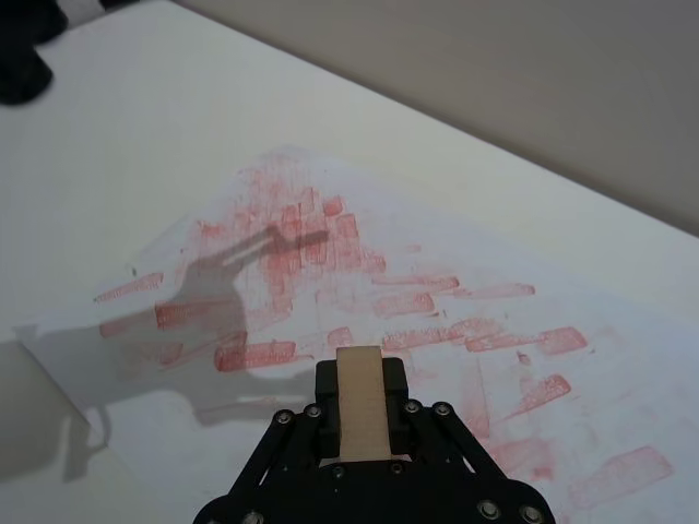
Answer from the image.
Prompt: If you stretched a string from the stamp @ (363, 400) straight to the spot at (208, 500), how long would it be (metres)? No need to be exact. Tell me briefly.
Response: distance from the stamp @ (363, 400) to the spot at (208, 500) is roughly 0.09 m

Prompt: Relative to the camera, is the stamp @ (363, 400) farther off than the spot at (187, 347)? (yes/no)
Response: No

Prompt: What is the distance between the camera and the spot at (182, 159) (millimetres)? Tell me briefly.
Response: The depth of the spot at (182, 159) is 316 mm.

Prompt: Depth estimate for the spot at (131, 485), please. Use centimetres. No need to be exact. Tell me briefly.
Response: Looking through the camera, the spot at (131, 485) is about 19 cm away.

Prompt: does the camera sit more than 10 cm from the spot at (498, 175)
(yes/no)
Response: Yes

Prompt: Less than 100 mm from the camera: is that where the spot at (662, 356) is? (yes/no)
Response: No

